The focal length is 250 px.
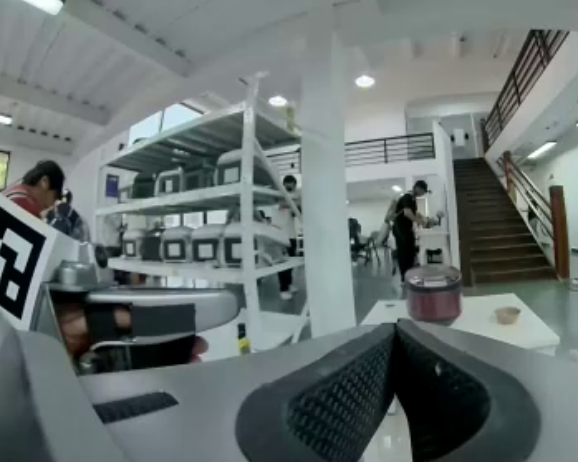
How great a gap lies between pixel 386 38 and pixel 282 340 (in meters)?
2.19

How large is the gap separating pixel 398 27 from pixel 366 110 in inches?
266.58

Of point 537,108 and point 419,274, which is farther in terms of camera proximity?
point 537,108

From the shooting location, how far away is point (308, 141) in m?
1.57

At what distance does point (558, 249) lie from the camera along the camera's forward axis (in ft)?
6.32

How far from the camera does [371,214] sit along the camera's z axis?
7.93 meters

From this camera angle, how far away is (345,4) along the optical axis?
146.5 centimetres

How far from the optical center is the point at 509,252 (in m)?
2.72

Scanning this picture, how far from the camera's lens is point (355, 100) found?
7504 millimetres

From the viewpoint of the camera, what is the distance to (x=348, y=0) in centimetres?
143.2

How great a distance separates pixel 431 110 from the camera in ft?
21.40

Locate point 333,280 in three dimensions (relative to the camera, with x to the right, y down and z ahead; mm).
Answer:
(261, 309, 1544)

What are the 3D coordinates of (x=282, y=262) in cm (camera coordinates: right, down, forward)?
(-4.3, 18.9, 158.0)

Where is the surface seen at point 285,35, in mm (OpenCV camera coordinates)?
(-152, -1544, 1757)

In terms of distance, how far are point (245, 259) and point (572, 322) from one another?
2439mm

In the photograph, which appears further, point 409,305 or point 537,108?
point 537,108

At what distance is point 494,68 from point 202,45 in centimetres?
818.1

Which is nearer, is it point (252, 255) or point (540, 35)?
point (252, 255)

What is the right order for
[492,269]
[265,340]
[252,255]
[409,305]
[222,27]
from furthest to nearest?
[492,269] > [222,27] > [265,340] > [252,255] > [409,305]

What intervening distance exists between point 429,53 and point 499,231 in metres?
6.40

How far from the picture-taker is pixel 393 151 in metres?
7.07

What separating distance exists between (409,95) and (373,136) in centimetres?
186.6

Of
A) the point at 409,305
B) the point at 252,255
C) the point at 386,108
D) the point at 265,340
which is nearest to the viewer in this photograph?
the point at 409,305
